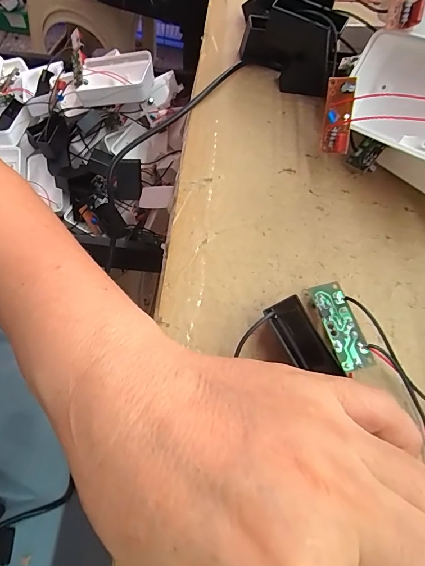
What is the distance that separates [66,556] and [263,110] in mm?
455

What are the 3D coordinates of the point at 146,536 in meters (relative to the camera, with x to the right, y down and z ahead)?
(-0.018, 0.064, 0.103)

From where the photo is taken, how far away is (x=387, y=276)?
0.768ft

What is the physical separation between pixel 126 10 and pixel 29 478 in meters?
0.882

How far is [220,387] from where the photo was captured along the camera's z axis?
0.127m

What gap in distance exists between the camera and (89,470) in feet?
0.377

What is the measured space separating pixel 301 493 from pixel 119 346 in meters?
0.069

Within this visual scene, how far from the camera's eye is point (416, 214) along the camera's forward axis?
256 millimetres

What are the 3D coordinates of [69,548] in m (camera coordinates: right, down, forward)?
(-0.146, 0.263, 0.392)

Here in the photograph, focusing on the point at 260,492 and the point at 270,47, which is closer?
the point at 260,492

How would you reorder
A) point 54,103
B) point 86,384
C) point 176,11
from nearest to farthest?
point 86,384 < point 54,103 < point 176,11

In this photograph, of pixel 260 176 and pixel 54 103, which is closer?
pixel 260 176

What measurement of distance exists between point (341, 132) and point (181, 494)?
213 mm

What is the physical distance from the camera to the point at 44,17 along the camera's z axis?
33.55 inches

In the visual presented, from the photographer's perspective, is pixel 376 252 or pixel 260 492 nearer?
pixel 260 492

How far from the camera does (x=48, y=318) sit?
0.135 meters

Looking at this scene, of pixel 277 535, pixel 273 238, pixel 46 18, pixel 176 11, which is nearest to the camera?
pixel 277 535

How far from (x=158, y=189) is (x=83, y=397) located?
0.340 meters

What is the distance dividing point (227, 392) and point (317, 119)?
0.764 feet

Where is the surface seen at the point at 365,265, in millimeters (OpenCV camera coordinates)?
(89, -13, 235)

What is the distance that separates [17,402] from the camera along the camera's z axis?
32.9 centimetres

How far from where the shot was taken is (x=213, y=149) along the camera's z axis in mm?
249

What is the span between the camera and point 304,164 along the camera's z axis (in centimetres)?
25.7
